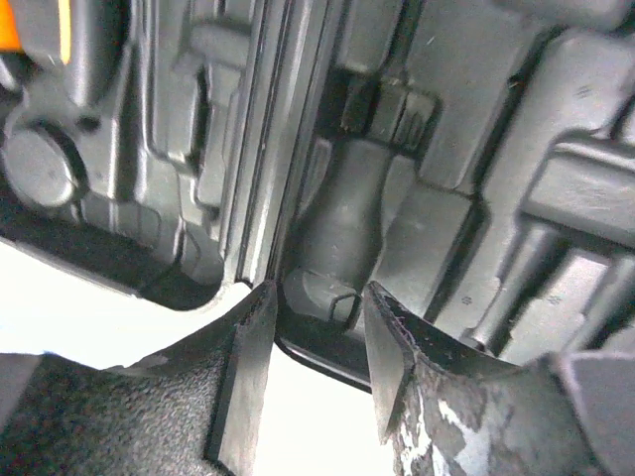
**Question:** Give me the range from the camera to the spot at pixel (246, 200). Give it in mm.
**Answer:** 142 millimeters, roughly.

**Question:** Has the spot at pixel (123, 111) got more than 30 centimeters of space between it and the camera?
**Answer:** no

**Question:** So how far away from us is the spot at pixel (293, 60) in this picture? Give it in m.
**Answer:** That's 0.121 meters.

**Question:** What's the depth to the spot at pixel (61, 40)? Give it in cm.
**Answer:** Approximately 13.9 centimeters.

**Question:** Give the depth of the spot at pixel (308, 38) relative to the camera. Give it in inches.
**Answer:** 4.6 inches from the camera.

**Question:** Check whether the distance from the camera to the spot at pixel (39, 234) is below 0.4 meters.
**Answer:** yes

